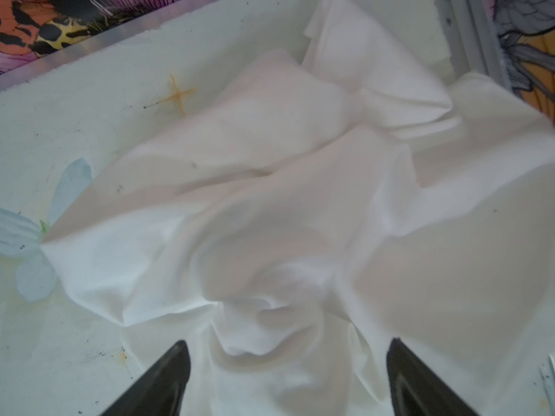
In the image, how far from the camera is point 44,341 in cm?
19.5

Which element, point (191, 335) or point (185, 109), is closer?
point (191, 335)

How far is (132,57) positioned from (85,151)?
0.077m

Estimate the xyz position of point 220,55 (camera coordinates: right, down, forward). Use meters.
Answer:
(-0.043, -0.107, 0.183)

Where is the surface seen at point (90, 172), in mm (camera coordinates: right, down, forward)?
(-146, -26, 191)

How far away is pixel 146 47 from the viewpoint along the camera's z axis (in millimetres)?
187

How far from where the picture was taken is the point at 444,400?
5.8 cm

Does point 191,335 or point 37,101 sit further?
point 37,101

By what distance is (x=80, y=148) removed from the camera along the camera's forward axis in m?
0.192

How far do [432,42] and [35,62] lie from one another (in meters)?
0.315

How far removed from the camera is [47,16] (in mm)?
187

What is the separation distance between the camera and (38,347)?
0.195 m

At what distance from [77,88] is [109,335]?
0.184 meters

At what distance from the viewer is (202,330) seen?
6.03 inches

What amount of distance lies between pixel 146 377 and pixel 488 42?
33.2 cm

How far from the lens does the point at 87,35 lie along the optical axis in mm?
210

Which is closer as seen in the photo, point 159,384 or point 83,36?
point 159,384

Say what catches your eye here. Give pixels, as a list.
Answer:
- cloth (304, 216)
